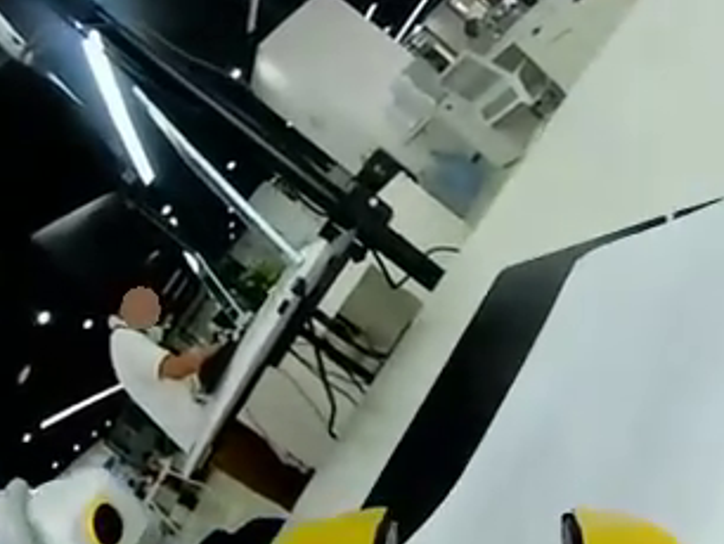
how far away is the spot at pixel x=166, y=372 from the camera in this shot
Roughly 1.94 m

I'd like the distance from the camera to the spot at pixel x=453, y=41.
Roughly 4.85 m

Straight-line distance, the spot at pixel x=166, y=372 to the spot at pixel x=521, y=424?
Roughly 1.95 m

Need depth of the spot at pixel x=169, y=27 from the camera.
Roughly 3.44 m

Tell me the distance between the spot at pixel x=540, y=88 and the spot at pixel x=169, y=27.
Roughly 2.85 m

